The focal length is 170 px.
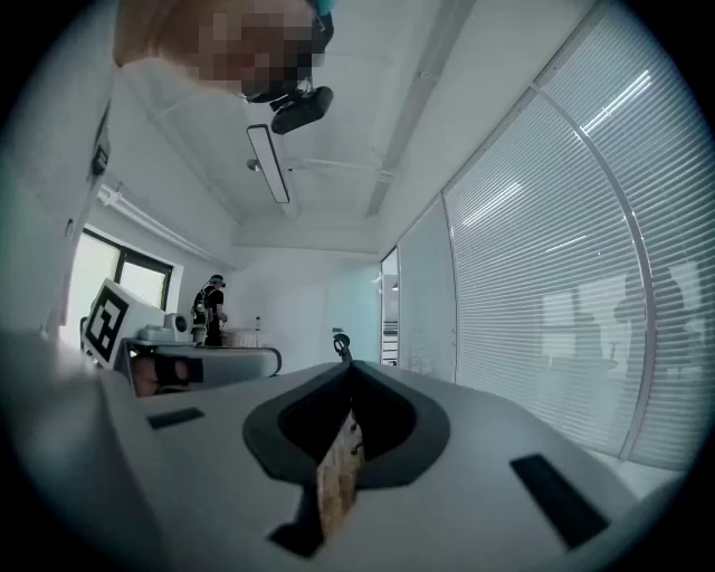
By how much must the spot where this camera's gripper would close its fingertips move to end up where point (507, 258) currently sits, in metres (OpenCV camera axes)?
(0.834, -0.183, 0.641)

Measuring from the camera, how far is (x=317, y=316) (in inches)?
120.69

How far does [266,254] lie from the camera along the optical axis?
317.6cm

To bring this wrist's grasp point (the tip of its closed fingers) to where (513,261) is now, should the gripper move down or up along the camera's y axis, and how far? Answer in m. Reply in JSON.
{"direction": "up", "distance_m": 0.161}

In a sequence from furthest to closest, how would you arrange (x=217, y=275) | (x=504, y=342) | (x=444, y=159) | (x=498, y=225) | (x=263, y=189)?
1. (x=263, y=189)
2. (x=217, y=275)
3. (x=444, y=159)
4. (x=498, y=225)
5. (x=504, y=342)

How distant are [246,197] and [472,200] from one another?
355.4cm

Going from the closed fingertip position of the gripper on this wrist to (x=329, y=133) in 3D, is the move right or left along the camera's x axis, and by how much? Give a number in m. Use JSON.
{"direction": "left", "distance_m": 0.372}

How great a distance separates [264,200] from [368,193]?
6.611ft

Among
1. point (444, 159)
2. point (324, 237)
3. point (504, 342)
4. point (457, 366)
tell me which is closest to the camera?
point (504, 342)

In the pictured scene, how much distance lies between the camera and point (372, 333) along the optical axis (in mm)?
3128

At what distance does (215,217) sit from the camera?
2.472 metres

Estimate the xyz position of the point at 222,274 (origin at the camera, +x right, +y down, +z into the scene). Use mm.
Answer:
(-2814, -163, 2955)

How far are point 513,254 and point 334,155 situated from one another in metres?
2.491

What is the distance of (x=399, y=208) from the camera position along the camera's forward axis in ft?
7.596

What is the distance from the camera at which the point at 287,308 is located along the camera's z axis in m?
3.020

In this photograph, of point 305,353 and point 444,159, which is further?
point 305,353

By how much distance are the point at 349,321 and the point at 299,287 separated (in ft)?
3.728

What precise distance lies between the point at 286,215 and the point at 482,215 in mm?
3330

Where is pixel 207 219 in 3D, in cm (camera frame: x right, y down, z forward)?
(-266.7, -110.7, 228.3)

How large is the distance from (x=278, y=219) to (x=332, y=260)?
1532 mm

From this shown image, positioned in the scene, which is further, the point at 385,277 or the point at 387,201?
the point at 385,277

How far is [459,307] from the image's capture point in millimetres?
1131

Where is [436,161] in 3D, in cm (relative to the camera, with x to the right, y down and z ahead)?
(75.6, -117.1, 134.2)

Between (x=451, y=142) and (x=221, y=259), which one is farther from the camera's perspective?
(x=221, y=259)

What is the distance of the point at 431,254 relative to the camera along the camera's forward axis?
1554 millimetres

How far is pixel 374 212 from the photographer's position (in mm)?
3544

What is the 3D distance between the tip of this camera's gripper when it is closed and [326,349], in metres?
3.153
